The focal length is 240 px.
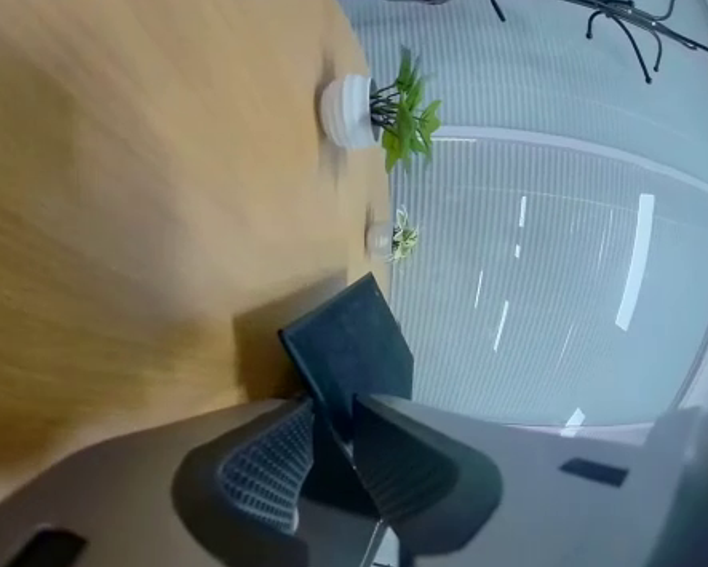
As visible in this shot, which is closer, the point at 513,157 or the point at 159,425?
the point at 159,425

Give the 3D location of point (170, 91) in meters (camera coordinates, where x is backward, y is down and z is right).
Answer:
(-0.055, -0.067, -0.061)

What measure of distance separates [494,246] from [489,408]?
2.144 feet

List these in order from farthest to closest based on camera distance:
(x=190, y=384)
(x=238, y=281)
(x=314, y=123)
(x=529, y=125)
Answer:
(x=529, y=125) → (x=314, y=123) → (x=238, y=281) → (x=190, y=384)

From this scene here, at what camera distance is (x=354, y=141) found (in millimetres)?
171

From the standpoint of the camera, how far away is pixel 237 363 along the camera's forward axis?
0.365 ft

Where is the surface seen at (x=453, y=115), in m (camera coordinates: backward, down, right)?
(-0.638, -0.519, 0.318)

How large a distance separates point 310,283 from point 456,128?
2.416 feet

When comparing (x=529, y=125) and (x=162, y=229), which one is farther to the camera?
(x=529, y=125)

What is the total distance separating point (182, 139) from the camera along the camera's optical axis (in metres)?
0.066

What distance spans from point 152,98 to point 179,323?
0.081 meters

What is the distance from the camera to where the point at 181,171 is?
0.069m

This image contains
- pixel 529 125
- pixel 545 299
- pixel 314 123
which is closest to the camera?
pixel 314 123

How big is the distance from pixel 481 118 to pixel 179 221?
857 mm

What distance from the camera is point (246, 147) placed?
100 millimetres

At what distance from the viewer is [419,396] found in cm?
92.7

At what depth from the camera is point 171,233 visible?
69 millimetres

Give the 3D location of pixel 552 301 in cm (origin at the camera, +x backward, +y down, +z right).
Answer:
(-70.7, 5.9, 68.0)

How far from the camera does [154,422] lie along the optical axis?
63 mm

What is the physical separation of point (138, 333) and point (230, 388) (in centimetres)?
6.2

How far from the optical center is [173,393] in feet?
0.241

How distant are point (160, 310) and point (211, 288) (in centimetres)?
2.6

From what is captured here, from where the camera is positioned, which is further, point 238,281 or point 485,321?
point 485,321
